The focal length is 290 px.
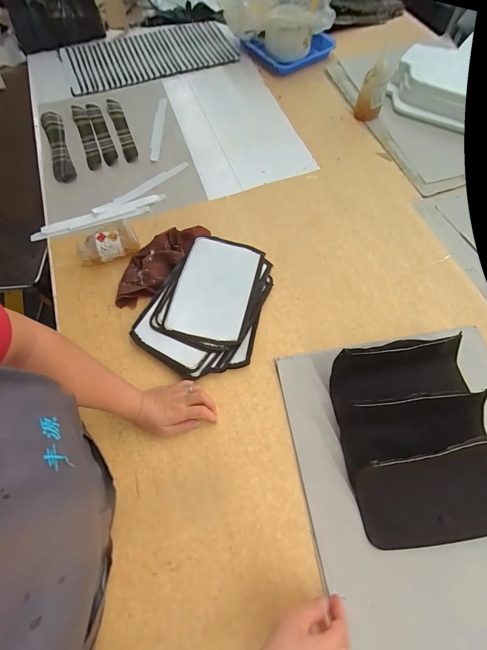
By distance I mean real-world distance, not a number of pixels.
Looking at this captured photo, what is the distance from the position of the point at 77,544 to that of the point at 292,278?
1.627ft

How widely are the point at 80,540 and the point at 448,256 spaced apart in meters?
0.706

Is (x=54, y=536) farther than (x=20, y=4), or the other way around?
(x=20, y=4)

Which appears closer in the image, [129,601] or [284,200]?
[129,601]

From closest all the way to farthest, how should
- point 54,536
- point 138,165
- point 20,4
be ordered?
point 54,536 < point 138,165 < point 20,4

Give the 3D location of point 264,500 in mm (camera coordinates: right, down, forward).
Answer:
(32, 265, 436)

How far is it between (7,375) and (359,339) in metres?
0.496

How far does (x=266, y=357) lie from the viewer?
0.526 meters

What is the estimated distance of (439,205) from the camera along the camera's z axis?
0.626m

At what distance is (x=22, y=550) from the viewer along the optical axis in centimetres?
16.8

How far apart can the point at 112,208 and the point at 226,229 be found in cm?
27.3

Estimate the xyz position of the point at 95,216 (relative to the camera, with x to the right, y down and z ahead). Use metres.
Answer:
(-0.330, -0.242, 0.644)

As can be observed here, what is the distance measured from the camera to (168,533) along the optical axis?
423 mm

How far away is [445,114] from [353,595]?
1035mm

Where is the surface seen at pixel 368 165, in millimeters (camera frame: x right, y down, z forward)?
(290, -370, 670)

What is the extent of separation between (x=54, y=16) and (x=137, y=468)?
129.9cm

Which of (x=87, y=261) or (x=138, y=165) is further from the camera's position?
(x=138, y=165)

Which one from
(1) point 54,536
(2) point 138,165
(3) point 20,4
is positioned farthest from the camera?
(3) point 20,4

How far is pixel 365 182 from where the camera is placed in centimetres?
65.4

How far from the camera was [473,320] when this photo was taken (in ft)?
1.709

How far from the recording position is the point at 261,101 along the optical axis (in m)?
0.857

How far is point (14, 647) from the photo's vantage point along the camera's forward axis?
152mm

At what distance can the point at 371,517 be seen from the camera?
0.419 metres
